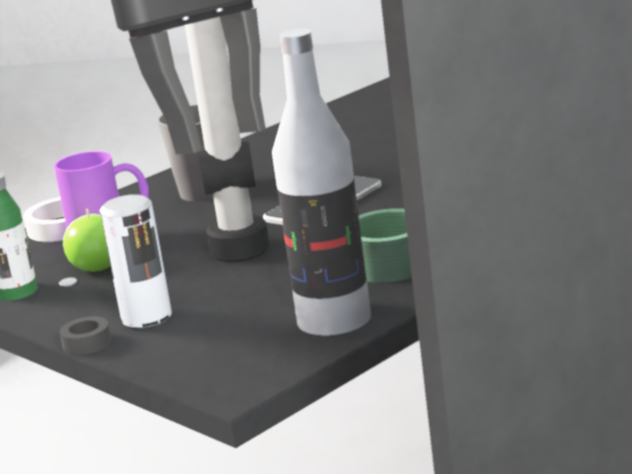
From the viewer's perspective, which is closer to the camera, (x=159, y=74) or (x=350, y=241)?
(x=159, y=74)

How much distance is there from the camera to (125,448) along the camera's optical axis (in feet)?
8.815

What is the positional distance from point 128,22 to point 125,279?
51.0 cm

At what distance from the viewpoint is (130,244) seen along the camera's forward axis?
150.5 centimetres

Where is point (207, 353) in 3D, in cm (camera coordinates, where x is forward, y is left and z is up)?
(147.3, 10.8, -11.6)

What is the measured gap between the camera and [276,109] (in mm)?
4548

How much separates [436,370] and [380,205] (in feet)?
2.339

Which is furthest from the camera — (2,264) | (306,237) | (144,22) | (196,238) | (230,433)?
(196,238)

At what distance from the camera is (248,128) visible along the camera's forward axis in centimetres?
114.2

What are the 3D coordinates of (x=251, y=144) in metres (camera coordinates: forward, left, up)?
(2.078, 0.091, 0.130)

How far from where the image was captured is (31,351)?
1565 millimetres

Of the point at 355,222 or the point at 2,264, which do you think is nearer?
the point at 355,222

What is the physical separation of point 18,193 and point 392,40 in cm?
323.6

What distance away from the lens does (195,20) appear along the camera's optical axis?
1.101 metres

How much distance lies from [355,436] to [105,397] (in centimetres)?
55.5

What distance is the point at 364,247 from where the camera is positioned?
5.147 feet

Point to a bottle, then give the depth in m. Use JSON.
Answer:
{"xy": [318, 201], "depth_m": 1.422}

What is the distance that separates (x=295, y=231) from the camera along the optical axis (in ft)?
4.734
